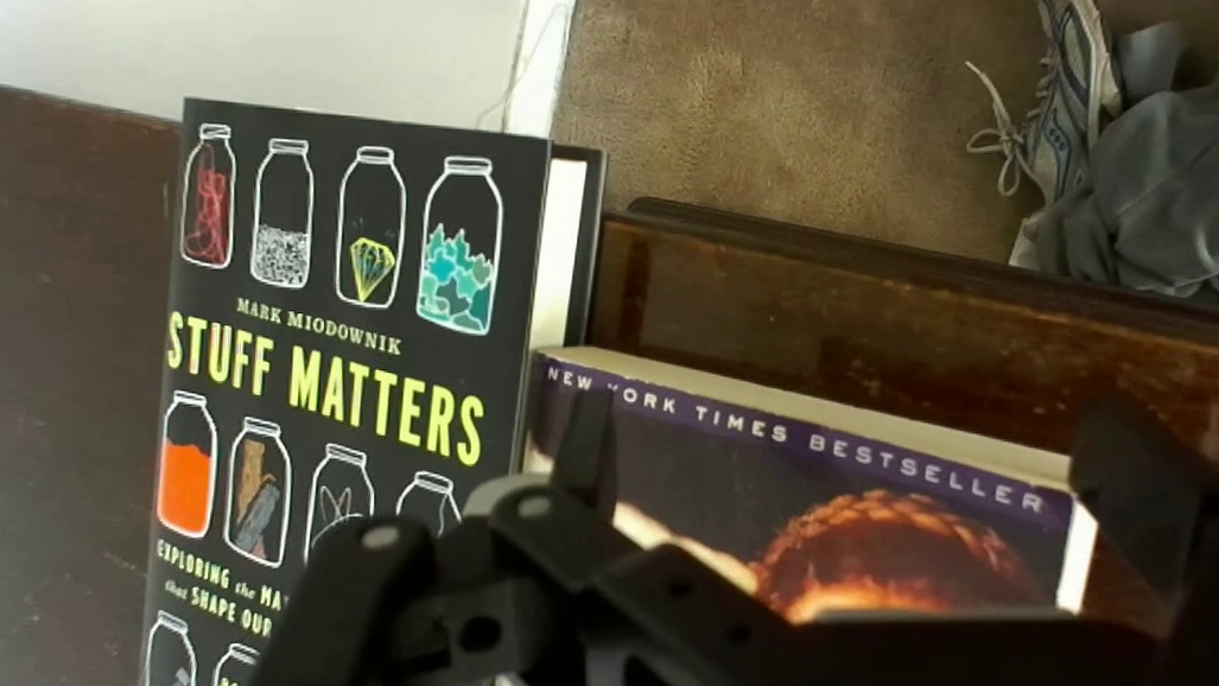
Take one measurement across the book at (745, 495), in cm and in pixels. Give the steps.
True size ≈ 13.1 cm
Opposite edges: (528, 446), (1086, 574)
Size in pixels = √((1086 - 528)² + (574 - 446)²) = 572 px
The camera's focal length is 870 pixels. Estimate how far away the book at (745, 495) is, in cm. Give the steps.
Depth = focal length × true size / size in pixels = 870 × 13.1 / 572 = 19.9 cm
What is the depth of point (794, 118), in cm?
108.2
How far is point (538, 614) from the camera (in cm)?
11.4
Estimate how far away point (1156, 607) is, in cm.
18.2
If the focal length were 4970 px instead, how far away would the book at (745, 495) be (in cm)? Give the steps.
Depth = focal length × true size / size in pixels = 4970 × 13.1 / 572 = 113.8 cm
